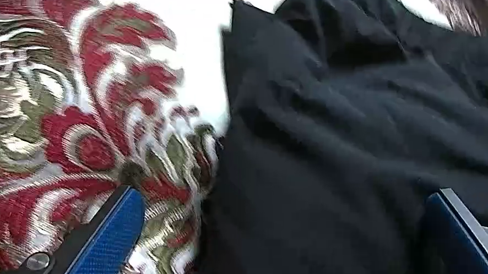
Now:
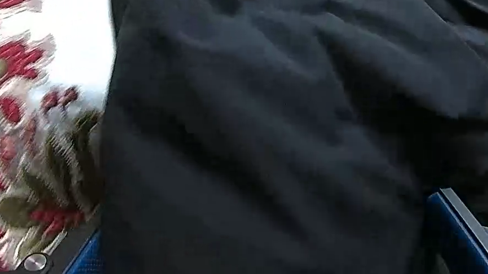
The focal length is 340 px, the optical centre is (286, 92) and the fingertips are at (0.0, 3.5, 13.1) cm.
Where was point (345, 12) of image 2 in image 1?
[402, 90]
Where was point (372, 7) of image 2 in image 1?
[422, 89]
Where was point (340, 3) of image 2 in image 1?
[398, 84]
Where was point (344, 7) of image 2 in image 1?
[401, 87]
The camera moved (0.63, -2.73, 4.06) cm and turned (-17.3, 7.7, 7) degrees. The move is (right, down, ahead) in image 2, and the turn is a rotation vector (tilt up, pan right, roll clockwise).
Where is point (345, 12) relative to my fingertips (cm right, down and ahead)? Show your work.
In image 1: (402, 90)
Lens distortion: small
Without the rotation = (402, 90) rotated by (17.3, -7.7, -7) degrees = (350, -26)
Shift in y = -26 − 12 = -38 px
Pixels from centre = -26 − 92 = -118 px
Depth = (focal length × move down − pixels from centre × move ahead) / shift = (340 × (-2.73) − (-118) × 4.06) / (-38) = (-928.2 − (-479.08)) / (-38) = -449.12 / (-38) = 11.8 cm
Right of the camera = (x − centre x) × depth / focal length = (345 − 286) × 11.8 / 340 = 2.0 cm
Down from the camera = (y − centre y) × depth / focal length = (12 − 92) × 11.8 / 340 = -2.8 cm
Offset = (right, down, depth) − fingertips = (2.0, -2.8, 11.8) − (0.0, 3.5, 13.1) = (2.0, -6.3, -1.3) cm
Is that point where the fingertips would close? no
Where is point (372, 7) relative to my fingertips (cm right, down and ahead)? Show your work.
In image 1: (422, 89)
Lens distortion: small
Without the rotation = (422, 89) rotated by (17.3, -7.7, -7) degrees = (369, -29)
Shift in y = -29 − 7 = -36 px
Pixels from centre = -29 − 92 = -121 px
Depth = (focal length × move down − pixels from centre × move ahead) / shift = (340 × (-2.73) − (-121) × 4.06) / (-36) = (-928.2 − (-491.26)) / (-36) = -436.94 / (-36) = 12.1 cm
Right of the camera ≈ 3.2 cm
Down from the camera ≈ -3.2 cm
Offset = (right, down, depth) − fingertips = (3.2, -3.2, 12.1) − (0.0, 3.5, 13.1) = (3.2, -6.7, -1.0) cm
Is that point where the fingertips would close? no
